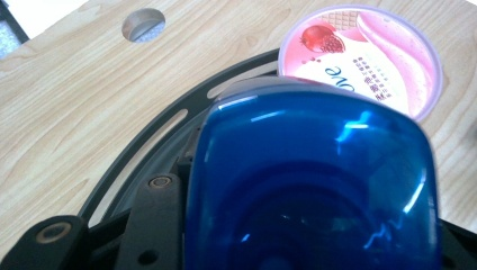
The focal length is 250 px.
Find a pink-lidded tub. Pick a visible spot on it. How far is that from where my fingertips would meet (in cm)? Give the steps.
Where the fingertips would meet: at (259, 151), depth ≈ 11.4 cm
Pink-lidded tub: at (362, 56), depth ≈ 15.1 cm
Forward = object depth - fingertip depth = 15.1 - 11.4 = 3.7 cm
Right of the fingertips ≈ 6.7 cm
Down from the fingertips ≈ -5.6 cm
Distance = √(forward² + right² + down²) = √(3.7² + 6.7² + (-5.6)²) = 9.5 cm
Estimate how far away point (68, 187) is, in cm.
21.1
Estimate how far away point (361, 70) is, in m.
0.147
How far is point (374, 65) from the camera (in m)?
0.148
